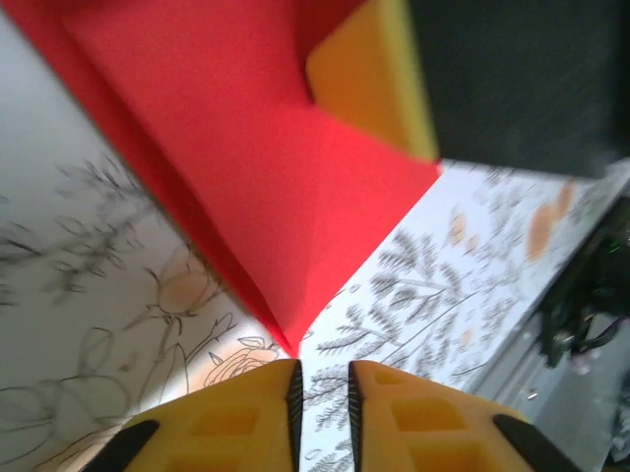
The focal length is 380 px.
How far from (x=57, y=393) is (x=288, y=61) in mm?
95

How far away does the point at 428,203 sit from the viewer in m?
0.158

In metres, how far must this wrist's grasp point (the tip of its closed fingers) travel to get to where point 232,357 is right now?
0.030

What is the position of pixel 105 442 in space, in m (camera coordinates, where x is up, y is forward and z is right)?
(-0.049, 0.090, -0.050)

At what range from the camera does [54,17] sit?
6.8 centimetres

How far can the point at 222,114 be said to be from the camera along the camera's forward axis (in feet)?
0.301

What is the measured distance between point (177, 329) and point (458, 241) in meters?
0.134

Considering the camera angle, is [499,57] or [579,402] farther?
[579,402]

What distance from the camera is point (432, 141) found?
0.081 m

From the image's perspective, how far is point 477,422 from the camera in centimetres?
6.2

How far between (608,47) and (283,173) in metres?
0.073

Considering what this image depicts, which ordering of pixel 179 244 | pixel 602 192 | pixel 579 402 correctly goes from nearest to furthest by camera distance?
pixel 179 244 → pixel 602 192 → pixel 579 402

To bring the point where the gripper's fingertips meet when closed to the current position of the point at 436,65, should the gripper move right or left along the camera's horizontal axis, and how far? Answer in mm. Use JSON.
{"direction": "right", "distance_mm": 20}

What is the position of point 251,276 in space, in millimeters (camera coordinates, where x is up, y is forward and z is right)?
(-11, 107, -19)

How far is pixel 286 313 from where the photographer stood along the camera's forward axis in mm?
118

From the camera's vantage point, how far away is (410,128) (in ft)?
0.266

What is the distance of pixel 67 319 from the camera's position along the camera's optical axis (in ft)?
0.260

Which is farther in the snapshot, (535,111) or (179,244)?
(179,244)

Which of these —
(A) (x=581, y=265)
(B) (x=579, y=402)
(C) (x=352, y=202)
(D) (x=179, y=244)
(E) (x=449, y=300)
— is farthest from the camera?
(B) (x=579, y=402)

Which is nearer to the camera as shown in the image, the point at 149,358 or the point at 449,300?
the point at 149,358

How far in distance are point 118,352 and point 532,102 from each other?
0.334ft

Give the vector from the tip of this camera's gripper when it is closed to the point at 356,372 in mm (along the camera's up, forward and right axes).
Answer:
(6, -13, 6)

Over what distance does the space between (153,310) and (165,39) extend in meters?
0.061

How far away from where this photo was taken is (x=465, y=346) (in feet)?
0.686

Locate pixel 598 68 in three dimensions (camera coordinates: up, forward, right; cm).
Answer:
(2.9, 6.5, 4.8)

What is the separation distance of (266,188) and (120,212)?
1.44 inches

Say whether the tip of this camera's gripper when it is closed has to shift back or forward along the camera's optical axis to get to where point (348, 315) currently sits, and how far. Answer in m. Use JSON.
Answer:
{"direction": "forward", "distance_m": 0.045}
